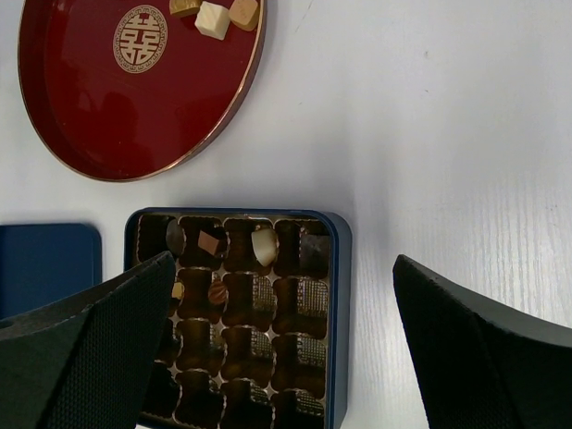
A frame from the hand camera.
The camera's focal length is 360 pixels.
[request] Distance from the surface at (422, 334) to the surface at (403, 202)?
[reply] 182 mm
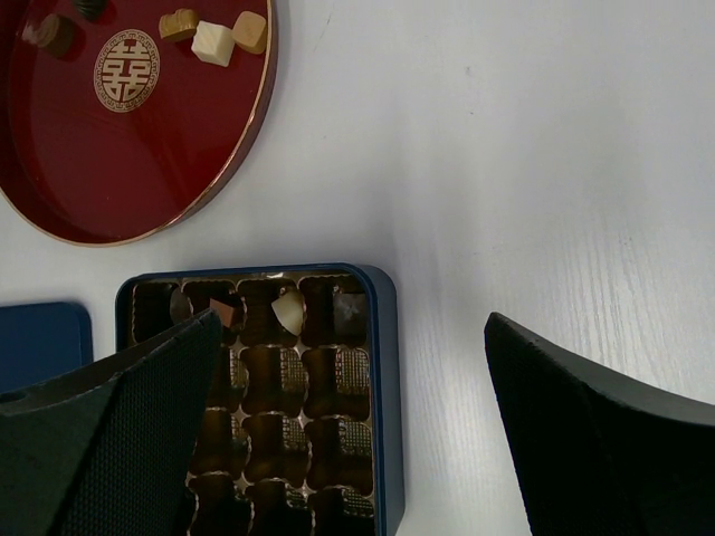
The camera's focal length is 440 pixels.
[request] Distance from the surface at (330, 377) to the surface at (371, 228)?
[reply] 106 mm
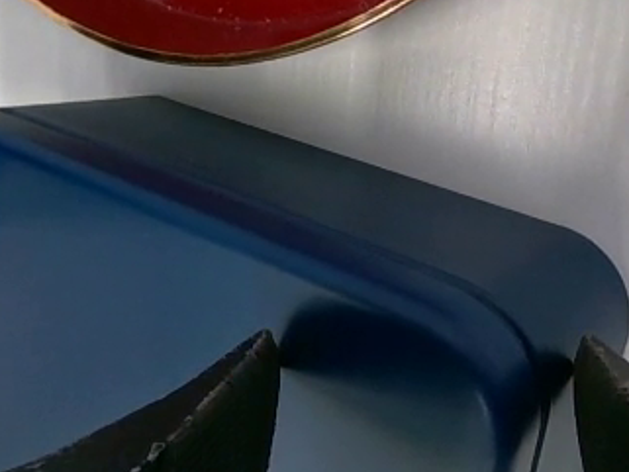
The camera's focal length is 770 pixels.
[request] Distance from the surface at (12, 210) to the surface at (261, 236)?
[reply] 79 mm
